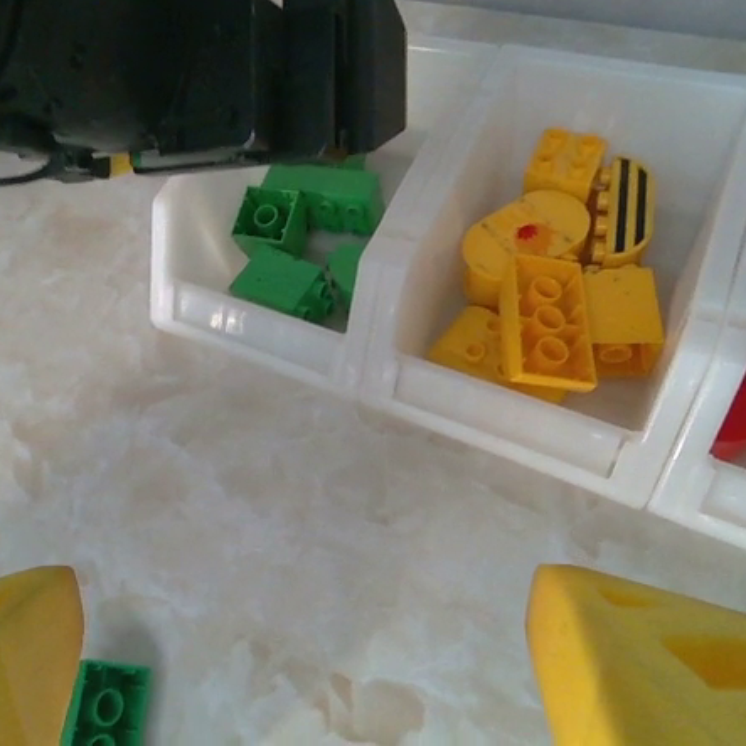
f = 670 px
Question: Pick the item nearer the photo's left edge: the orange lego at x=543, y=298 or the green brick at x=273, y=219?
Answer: the green brick

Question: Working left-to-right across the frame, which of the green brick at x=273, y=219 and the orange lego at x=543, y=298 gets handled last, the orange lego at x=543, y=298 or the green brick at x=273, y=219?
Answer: the orange lego

